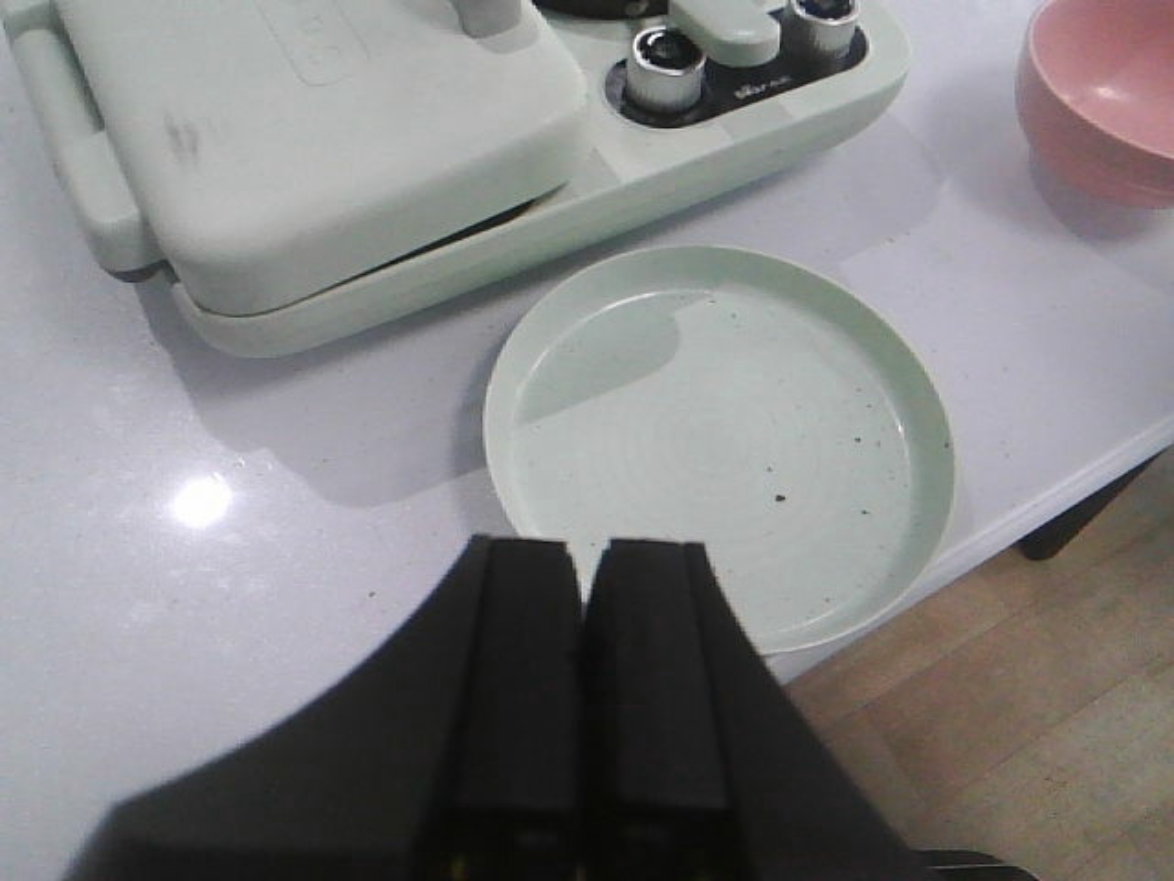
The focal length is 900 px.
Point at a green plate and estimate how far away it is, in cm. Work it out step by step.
Position in the image: (710, 395)
Edges: (504, 349), (944, 523)
Span in pixels = sqrt((944 - 504)^2 + (523 - 349)^2) = 473 px
Real span ≈ 18.4 cm
Distance = focal length * real span / span in pixels = 900 * 18.4 / 473 = 35.0 cm
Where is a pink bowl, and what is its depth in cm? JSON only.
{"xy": [1094, 87], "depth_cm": 48.0}
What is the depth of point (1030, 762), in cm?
106.3
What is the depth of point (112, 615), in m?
0.322
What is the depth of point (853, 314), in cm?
39.2
